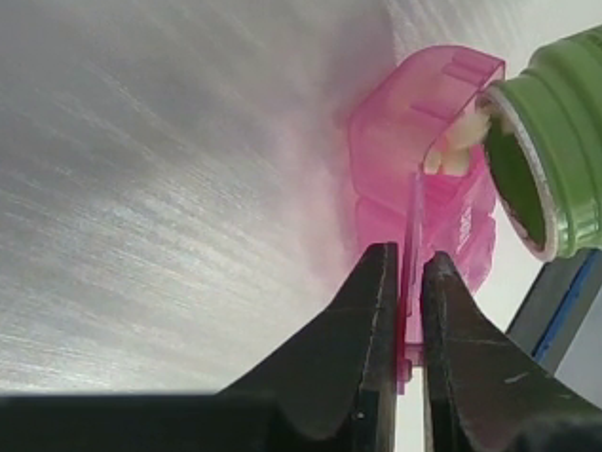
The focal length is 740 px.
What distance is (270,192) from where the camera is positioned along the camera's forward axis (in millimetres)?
165

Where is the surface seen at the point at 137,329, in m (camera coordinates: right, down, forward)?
(-0.032, 0.020, 0.153)

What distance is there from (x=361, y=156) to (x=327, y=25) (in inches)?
1.26

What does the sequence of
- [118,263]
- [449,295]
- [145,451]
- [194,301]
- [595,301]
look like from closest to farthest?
1. [145,451]
2. [449,295]
3. [118,263]
4. [194,301]
5. [595,301]

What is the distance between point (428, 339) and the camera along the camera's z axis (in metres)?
0.099

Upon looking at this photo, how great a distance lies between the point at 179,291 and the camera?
0.517 ft

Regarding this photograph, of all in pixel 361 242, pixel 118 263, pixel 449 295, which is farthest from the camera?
pixel 361 242

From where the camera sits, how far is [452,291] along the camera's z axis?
0.385ft

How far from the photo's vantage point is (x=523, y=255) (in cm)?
32.3

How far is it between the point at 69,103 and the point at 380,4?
0.077 metres

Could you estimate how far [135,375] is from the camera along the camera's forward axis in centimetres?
15.9

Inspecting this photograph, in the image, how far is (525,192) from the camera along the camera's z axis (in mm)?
156

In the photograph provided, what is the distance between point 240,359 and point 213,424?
154 millimetres

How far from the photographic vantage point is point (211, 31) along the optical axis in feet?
0.432

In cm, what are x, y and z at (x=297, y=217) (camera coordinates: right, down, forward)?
(-0.1, -0.2, 17.7)

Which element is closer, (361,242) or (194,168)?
(194,168)

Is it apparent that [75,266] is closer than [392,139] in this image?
Yes

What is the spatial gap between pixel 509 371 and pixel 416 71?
0.101 m

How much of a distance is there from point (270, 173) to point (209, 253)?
2.1 cm

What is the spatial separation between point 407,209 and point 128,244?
60mm

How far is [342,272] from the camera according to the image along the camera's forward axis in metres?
0.207

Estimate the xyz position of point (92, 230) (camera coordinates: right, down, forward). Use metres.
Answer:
(-0.035, 0.001, 0.133)

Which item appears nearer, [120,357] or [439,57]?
[120,357]
